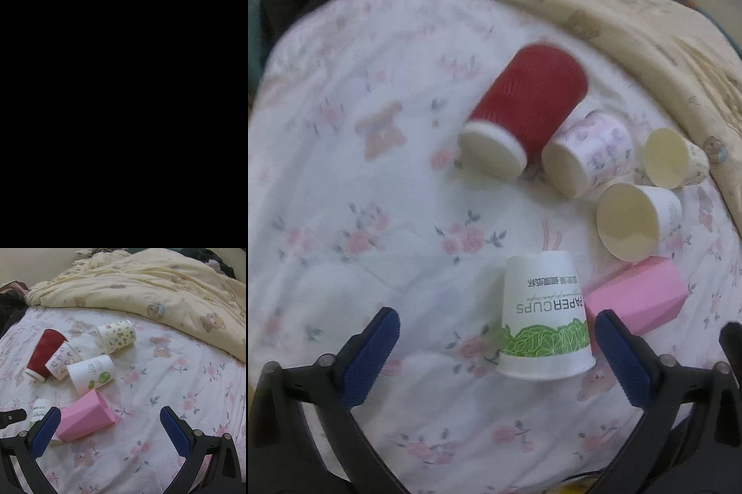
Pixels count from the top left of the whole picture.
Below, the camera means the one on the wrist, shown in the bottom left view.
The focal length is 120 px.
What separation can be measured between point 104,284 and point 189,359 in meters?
0.370

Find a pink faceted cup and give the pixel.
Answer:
(86, 417)

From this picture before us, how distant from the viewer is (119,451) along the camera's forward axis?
169 millimetres

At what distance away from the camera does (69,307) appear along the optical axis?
436mm

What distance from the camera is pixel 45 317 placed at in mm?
436

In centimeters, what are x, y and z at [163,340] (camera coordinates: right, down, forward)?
(9.8, -7.1, 27.2)

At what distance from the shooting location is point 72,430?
0.159 m

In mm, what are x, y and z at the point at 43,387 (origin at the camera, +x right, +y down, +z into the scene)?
(-200, 42, 257)

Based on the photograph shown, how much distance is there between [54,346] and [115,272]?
0.566 meters

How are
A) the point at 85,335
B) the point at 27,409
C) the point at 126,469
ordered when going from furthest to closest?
the point at 85,335 → the point at 27,409 → the point at 126,469

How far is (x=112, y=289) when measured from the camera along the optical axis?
335mm

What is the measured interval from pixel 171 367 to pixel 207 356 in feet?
0.331

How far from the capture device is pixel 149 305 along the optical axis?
283 mm

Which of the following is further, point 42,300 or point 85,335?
point 42,300

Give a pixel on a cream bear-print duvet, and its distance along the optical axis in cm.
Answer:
(155, 285), 35.3 cm

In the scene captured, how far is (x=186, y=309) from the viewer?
25.3 centimetres

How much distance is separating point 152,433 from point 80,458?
13.4cm

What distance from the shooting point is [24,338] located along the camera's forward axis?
14.97 inches

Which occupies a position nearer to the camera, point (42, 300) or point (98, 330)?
point (98, 330)
